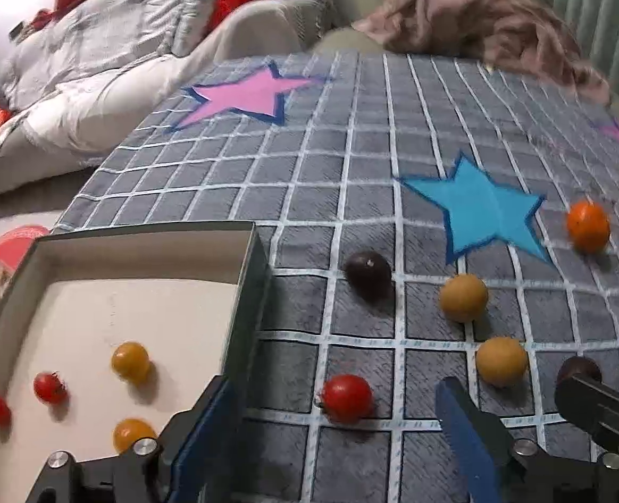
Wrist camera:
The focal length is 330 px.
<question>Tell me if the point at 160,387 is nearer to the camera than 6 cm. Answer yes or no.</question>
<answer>no</answer>
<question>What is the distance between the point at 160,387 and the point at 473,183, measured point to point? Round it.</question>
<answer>approx 26 cm</answer>
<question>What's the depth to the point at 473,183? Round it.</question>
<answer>The depth is 24 cm.</answer>
